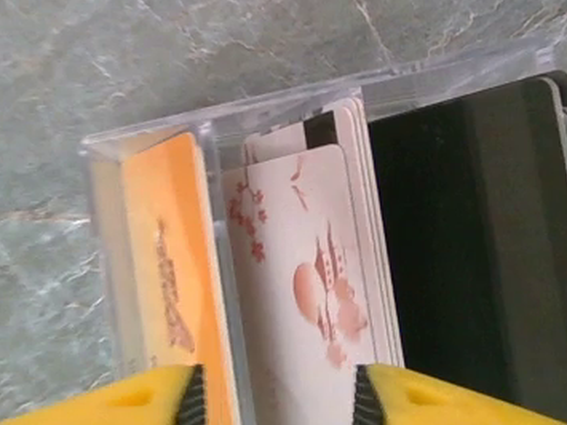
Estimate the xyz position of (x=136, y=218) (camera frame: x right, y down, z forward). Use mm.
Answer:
(-40, 1, 172)

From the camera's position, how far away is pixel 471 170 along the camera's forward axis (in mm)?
108

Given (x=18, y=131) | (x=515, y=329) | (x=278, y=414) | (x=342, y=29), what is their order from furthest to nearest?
(x=18, y=131) → (x=342, y=29) → (x=278, y=414) → (x=515, y=329)

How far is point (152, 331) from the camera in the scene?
0.568ft

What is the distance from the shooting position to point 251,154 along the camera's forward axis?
0.141 metres

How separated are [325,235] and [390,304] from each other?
0.061 feet

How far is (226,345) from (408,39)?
94 millimetres

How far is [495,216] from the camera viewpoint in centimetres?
10.4

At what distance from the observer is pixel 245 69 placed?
0.180m

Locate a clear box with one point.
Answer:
(240, 107)

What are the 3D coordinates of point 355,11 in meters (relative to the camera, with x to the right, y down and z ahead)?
(0.020, -0.056, 0.171)

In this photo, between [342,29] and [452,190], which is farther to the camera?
[342,29]

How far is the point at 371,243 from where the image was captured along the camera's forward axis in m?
0.113

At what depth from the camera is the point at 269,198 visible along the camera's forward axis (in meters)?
0.137

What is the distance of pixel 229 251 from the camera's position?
0.140 metres

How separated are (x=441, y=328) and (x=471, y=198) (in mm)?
25

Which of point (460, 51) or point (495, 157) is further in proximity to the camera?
point (460, 51)

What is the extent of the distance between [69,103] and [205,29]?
50 mm
